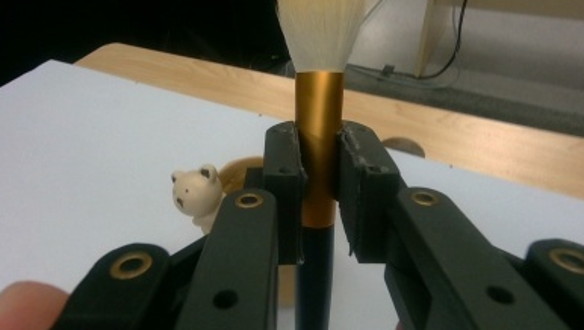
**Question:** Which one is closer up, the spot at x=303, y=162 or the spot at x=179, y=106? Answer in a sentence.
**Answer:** The spot at x=303, y=162 is the nearer one.

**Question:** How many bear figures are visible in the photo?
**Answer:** There is one bear figure visible.

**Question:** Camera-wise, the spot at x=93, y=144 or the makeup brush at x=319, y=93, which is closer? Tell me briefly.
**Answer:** Closer: the makeup brush at x=319, y=93

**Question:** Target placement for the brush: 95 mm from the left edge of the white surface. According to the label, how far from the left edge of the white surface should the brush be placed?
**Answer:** The label states that the brush should be placed 95 mm from the left edge of the white surface.

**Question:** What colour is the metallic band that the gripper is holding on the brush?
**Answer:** The metallic band is gold.

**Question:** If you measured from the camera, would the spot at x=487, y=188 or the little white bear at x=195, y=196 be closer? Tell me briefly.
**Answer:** Should be the little white bear at x=195, y=196.

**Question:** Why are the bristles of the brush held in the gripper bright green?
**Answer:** The bristles are not bright green; they are a pale cream colour.

